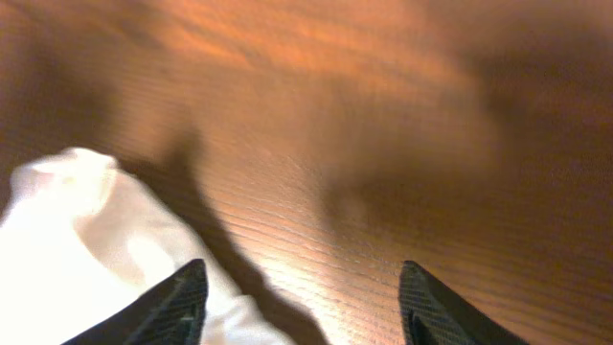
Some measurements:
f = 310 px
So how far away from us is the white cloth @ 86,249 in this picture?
Around 0.161m.
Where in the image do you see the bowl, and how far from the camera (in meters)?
I can't spot any bowl.
